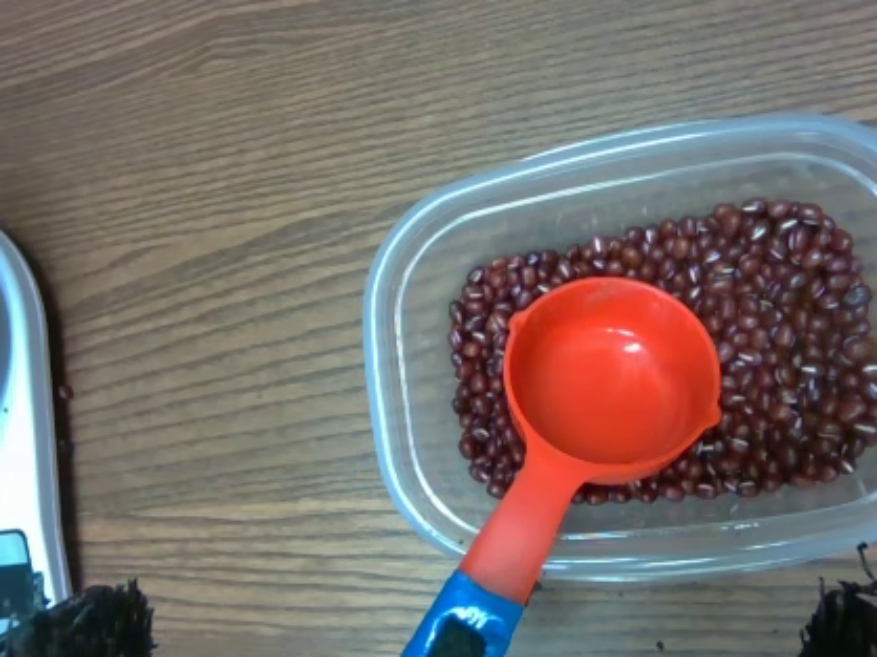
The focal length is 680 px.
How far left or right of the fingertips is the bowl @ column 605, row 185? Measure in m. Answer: About 0.035 m right, I think.
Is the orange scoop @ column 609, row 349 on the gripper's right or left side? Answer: Going by the photo, right.
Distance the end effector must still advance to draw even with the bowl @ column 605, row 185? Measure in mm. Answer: 130 mm or so.
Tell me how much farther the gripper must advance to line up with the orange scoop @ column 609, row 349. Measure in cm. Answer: Roughly 12.9 cm ahead of the tips.
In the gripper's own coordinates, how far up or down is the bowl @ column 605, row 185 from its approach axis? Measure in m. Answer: You'd move 0.039 m up.
